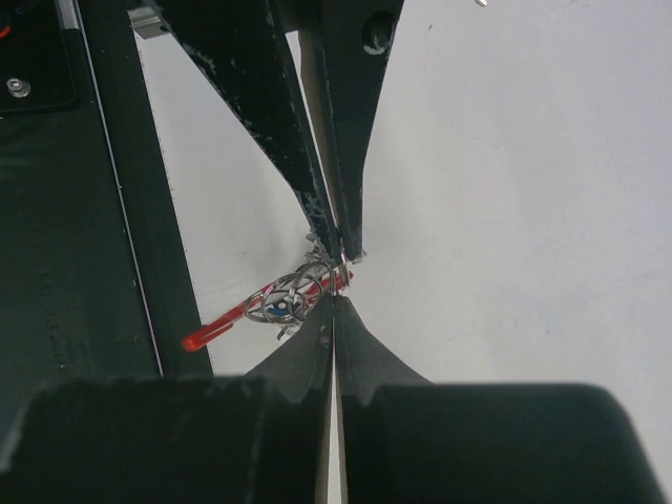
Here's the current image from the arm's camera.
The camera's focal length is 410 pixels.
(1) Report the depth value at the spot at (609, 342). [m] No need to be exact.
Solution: 0.40 meters
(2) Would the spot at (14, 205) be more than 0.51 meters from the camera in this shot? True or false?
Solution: false
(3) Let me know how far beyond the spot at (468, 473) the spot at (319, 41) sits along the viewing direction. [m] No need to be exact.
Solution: 0.06 meters
